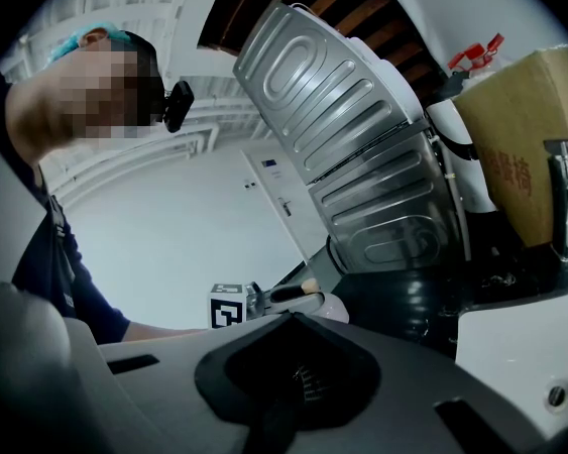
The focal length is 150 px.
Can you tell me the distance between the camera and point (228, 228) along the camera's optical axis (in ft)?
6.187

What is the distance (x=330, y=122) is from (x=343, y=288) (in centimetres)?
55.3

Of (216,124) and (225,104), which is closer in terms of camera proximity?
(225,104)

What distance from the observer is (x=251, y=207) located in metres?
2.139

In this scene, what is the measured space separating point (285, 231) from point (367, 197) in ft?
6.083

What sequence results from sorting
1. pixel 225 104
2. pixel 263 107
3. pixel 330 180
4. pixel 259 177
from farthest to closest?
1. pixel 259 177
2. pixel 225 104
3. pixel 263 107
4. pixel 330 180

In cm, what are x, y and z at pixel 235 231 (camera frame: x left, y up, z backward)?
(62.5, -5.5, -192.4)

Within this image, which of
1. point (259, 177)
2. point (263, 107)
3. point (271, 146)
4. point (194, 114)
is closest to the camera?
point (263, 107)

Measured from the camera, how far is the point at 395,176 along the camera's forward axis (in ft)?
1.340

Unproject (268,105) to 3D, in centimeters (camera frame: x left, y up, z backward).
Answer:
(7.7, 56.8, -61.3)

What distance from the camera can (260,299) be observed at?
0.254 metres

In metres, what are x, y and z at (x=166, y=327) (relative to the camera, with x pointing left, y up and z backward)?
(1.276, -1.044, -1.217)

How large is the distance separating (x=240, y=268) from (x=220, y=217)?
69.7 centimetres

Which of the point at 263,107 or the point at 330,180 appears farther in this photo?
the point at 263,107

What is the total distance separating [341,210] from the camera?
0.612 m

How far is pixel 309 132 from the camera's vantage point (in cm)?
55.5

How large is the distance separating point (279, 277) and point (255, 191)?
1322 mm

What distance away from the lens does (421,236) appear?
16.27 inches

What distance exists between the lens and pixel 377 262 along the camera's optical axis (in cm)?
58.2

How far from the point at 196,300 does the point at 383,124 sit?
2.031 metres

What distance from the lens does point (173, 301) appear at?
1.338 m

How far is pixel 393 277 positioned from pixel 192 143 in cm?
239.3

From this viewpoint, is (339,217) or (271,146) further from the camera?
(271,146)
